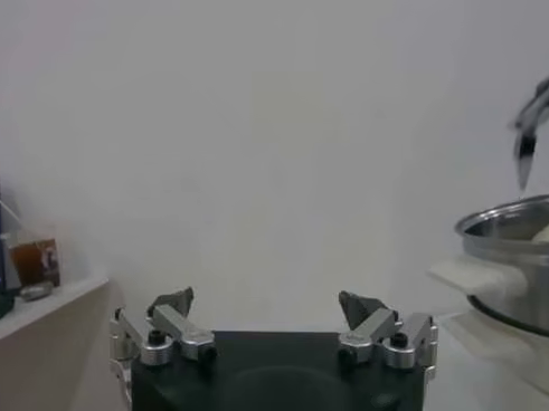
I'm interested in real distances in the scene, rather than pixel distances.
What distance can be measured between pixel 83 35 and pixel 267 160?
1.554ft

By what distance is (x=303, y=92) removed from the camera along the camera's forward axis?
2.340 feet

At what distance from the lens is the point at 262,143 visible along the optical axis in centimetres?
72.2

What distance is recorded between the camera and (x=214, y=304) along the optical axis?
0.739 m

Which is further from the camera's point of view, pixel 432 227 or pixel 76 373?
pixel 76 373

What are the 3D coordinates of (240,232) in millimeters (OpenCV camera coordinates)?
(-68, 54, 731)

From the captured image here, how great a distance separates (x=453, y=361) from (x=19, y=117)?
93.9cm

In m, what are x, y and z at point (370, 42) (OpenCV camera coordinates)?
(0.179, -0.305, 0.700)

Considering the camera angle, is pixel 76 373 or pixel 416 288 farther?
pixel 76 373

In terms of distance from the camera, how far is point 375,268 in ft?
2.330

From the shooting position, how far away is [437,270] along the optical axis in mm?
362

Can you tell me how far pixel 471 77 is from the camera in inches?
27.01

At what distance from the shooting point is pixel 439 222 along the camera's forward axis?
2.293 ft

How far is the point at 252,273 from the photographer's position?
73.1cm

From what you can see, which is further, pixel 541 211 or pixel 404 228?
pixel 404 228

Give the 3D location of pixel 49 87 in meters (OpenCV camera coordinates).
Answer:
(-0.482, -0.253, 0.757)

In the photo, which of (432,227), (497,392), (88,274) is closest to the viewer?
(497,392)

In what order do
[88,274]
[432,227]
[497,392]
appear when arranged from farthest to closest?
[88,274], [432,227], [497,392]

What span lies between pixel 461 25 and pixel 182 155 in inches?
22.61

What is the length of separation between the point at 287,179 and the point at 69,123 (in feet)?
1.570

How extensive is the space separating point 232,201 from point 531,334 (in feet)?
1.744

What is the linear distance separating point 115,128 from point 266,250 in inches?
15.82

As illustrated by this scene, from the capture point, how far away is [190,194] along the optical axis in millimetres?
738
